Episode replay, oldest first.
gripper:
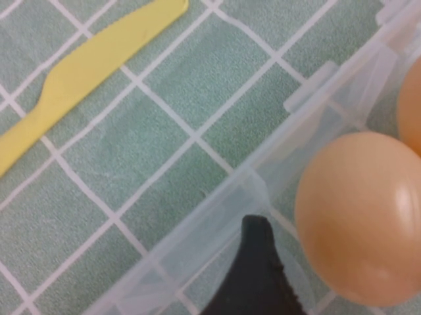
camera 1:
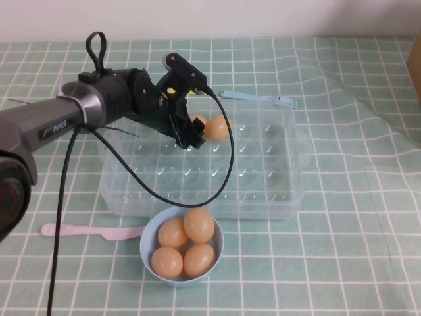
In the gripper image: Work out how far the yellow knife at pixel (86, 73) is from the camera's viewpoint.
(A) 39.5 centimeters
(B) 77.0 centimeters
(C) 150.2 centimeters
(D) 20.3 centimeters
(D)
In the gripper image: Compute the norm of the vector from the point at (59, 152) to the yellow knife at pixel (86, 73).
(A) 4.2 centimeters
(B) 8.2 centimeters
(A)
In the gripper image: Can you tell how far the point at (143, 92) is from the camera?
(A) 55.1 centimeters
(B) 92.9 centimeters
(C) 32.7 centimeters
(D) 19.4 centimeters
(D)
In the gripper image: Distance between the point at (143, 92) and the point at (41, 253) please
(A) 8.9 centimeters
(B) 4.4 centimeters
(A)
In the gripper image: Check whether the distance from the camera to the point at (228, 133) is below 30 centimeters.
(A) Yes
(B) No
(A)
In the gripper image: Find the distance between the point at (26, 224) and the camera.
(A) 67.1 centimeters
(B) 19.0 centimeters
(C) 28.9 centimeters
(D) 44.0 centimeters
(B)
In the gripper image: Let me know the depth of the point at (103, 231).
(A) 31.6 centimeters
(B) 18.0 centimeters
(B)
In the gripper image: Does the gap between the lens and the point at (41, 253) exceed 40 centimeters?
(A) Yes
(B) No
(B)
